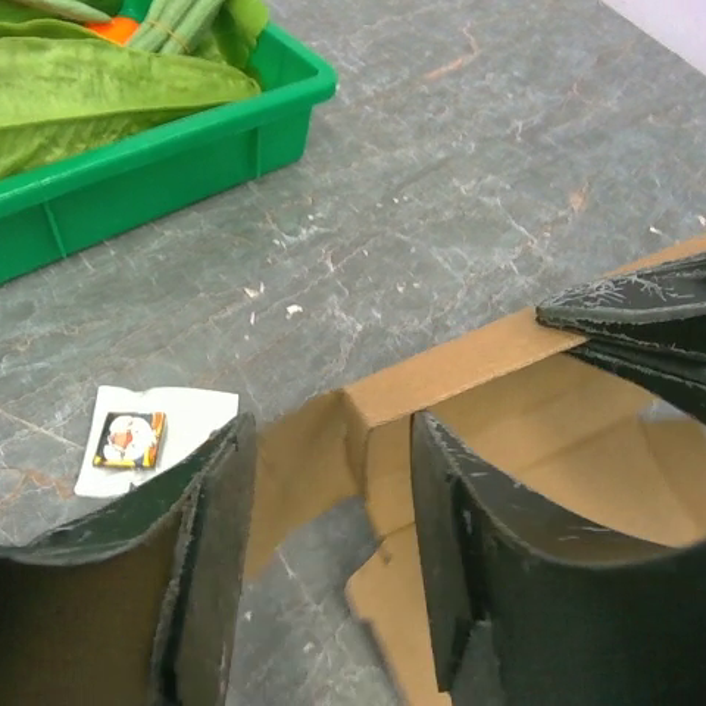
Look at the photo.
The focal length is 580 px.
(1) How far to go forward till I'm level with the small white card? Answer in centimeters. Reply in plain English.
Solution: To be level with the small white card, the gripper must still advance 6.9 cm.
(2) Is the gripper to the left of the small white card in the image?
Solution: no
